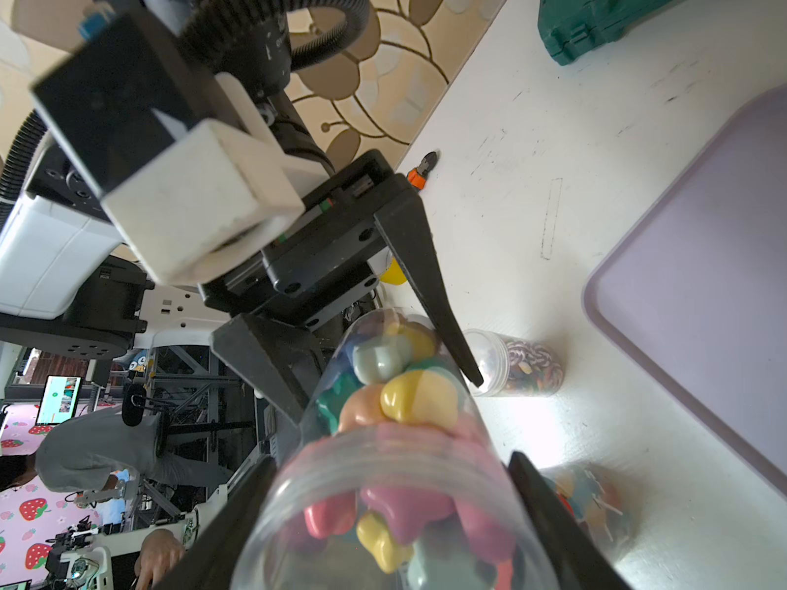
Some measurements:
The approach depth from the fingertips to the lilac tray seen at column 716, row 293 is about 165 mm.
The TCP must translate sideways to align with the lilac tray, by 256 mm right.
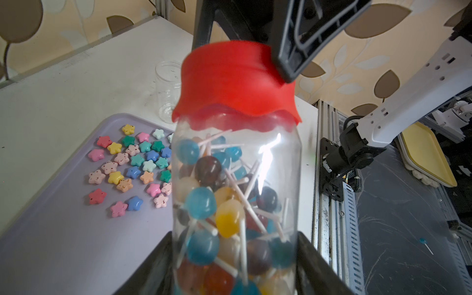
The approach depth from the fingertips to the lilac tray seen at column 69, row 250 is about 87 mm.
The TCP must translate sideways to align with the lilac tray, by 240 mm left.
